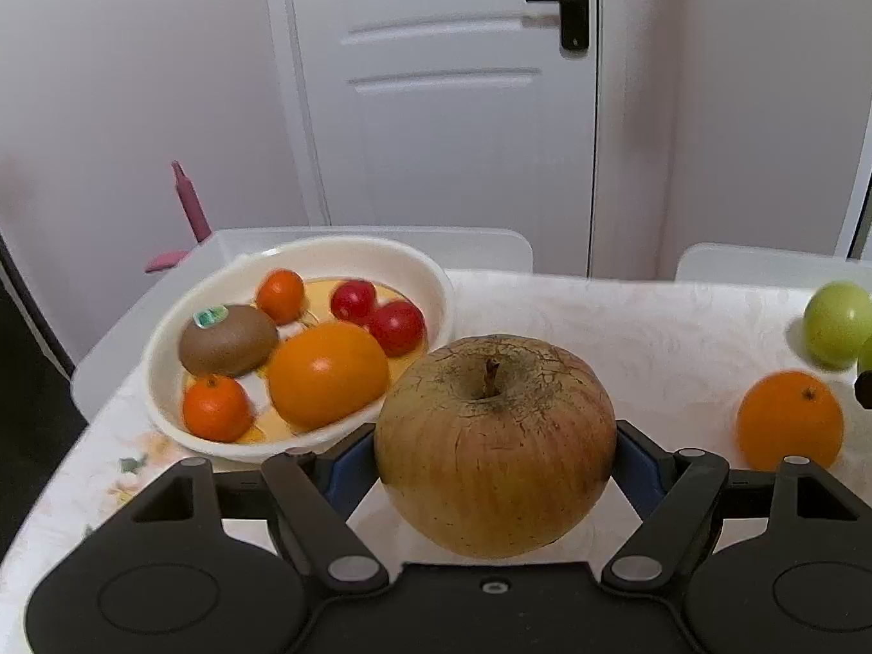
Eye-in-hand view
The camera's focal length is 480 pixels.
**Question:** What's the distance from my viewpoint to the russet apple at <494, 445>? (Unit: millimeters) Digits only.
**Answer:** 111

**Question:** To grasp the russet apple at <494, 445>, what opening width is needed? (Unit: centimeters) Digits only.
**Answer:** 6.6

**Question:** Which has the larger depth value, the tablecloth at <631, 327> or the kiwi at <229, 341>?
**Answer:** tablecloth

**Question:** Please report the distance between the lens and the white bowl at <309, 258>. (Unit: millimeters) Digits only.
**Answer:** 340

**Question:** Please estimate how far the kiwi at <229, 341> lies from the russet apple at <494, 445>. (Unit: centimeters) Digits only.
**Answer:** 20.6

